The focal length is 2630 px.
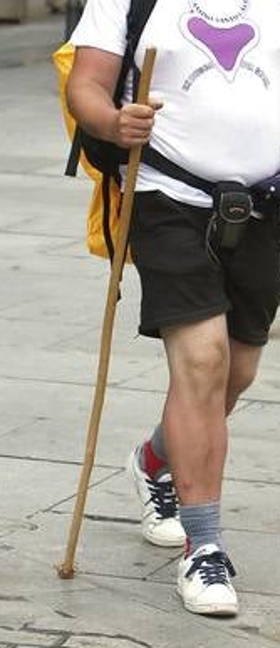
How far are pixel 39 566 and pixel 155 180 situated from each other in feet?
3.34

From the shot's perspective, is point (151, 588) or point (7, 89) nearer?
point (151, 588)

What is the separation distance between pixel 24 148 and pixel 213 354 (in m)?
9.96

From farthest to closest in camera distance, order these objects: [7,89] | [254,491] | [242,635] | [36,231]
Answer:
[7,89], [36,231], [254,491], [242,635]

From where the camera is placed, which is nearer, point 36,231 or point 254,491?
point 254,491

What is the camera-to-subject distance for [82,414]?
8042 mm

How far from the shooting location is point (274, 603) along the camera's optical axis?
235 inches

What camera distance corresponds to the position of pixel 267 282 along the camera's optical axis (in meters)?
5.95

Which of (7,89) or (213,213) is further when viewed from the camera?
(7,89)

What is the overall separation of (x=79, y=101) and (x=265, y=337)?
2.43 ft

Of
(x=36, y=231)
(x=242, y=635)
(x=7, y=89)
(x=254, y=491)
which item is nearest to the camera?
(x=242, y=635)

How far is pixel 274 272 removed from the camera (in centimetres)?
596

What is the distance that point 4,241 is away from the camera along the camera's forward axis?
1181cm

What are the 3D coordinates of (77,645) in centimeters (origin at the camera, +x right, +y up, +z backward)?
(-13, -67, -555)

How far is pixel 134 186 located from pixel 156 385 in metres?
2.89

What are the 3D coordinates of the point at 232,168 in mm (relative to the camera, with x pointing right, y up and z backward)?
(203, 342, -5778)

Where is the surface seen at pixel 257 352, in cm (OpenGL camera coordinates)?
(27, -7, -608)

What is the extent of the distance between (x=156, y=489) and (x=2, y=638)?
94 cm

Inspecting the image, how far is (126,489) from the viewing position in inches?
280

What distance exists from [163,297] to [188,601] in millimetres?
677

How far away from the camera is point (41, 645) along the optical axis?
5551mm

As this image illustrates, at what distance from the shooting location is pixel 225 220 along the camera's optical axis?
572 cm

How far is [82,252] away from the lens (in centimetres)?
1160
